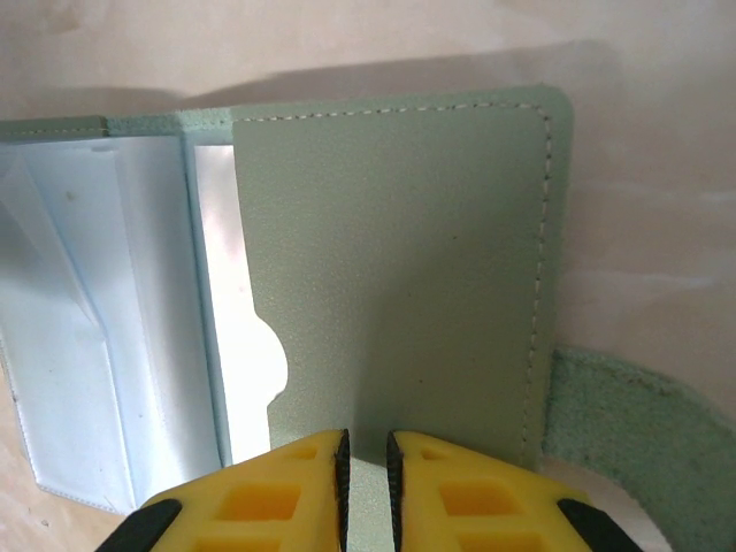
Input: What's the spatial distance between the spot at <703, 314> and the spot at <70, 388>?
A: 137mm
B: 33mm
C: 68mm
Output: A
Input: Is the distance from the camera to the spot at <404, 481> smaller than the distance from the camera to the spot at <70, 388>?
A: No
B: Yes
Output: B
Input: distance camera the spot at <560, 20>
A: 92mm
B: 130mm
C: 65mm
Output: C
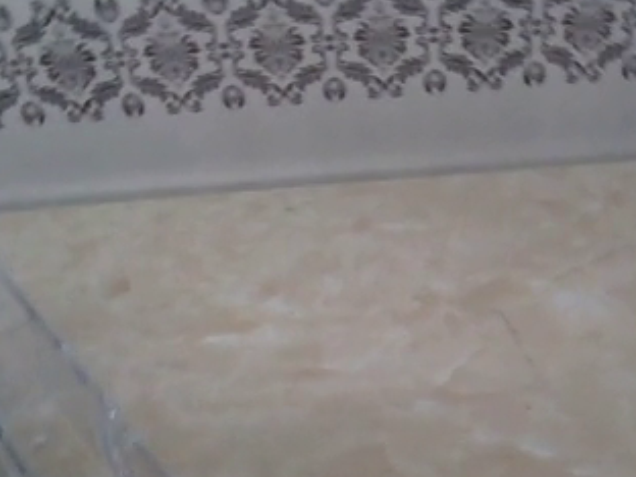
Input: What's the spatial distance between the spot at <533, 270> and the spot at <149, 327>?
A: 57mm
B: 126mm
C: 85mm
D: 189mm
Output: D
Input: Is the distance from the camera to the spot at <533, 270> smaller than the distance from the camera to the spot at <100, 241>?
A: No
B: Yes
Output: B
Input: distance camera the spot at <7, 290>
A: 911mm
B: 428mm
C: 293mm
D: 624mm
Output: B
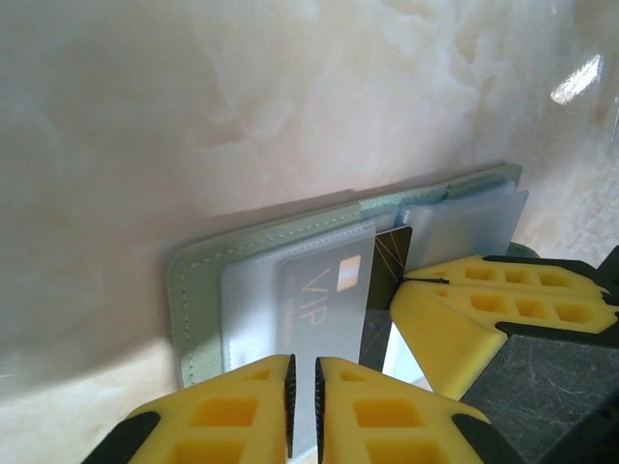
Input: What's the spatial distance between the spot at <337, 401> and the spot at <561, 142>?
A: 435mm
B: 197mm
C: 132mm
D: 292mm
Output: B
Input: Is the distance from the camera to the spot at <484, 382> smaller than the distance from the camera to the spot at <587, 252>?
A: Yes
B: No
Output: A
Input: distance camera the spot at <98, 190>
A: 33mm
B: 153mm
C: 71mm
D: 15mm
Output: C
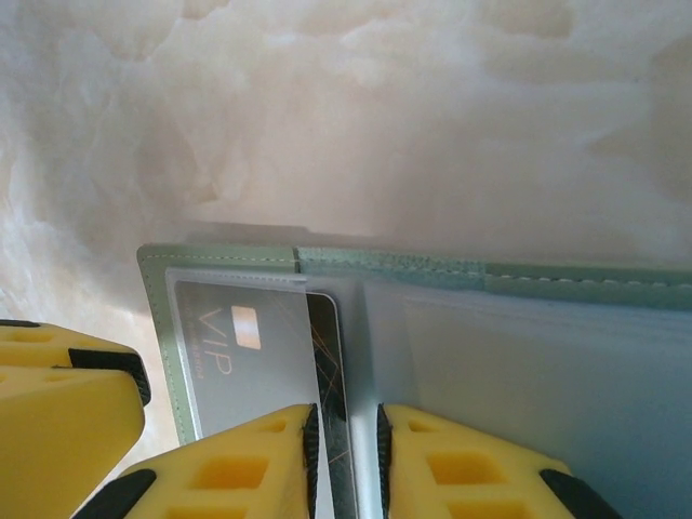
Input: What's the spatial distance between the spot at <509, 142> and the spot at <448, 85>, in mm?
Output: 15mm
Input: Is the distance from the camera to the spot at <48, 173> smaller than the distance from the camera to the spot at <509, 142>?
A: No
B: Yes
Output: A
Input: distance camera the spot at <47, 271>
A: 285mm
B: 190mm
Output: B
